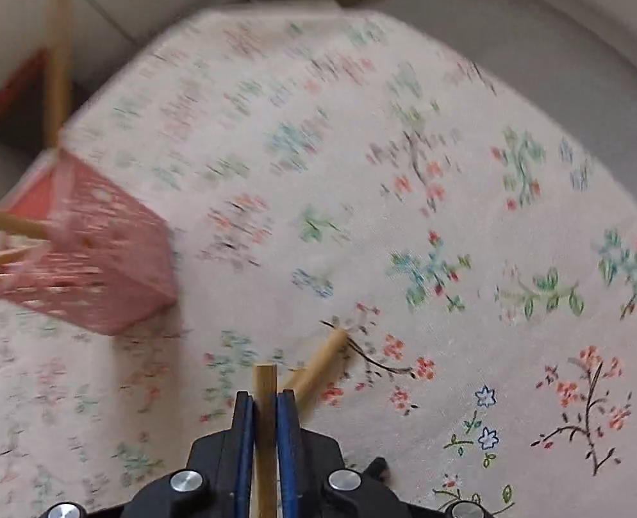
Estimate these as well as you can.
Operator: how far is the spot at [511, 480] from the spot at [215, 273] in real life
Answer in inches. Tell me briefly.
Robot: Approximately 7.8 inches.
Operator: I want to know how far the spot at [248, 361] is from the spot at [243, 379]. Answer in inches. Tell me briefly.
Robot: Close to 0.4 inches.
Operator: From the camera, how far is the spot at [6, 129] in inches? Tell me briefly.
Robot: 26.7 inches from the camera.
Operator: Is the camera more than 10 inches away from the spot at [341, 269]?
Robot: no
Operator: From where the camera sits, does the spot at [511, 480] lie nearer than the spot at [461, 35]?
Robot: yes
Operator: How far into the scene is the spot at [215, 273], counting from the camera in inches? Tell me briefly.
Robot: Maybe 9.3 inches.
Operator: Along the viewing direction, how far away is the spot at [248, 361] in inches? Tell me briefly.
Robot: Maybe 8.0 inches.
